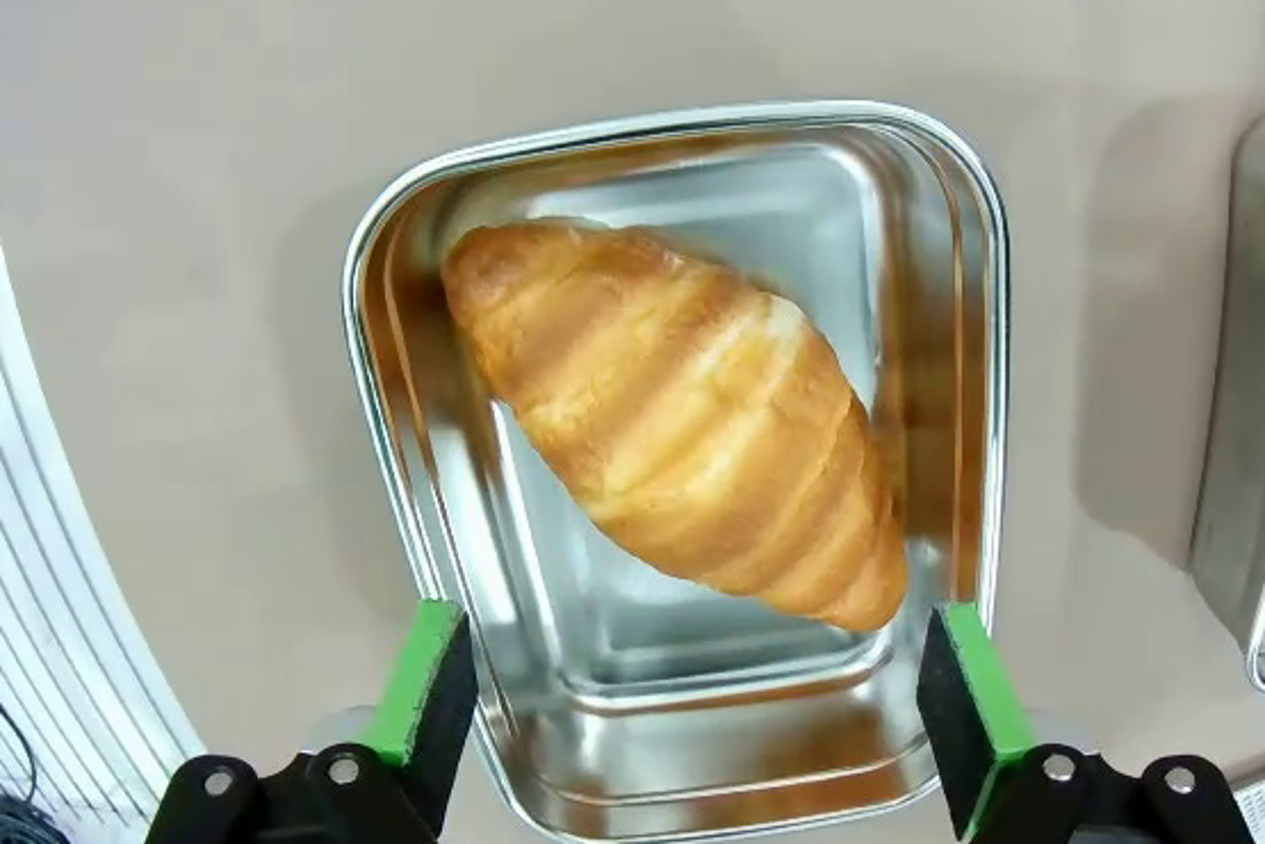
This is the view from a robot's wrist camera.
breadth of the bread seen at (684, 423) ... 6.6 cm.
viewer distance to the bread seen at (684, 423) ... 16.9 cm.
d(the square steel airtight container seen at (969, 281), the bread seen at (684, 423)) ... 6.6 cm.
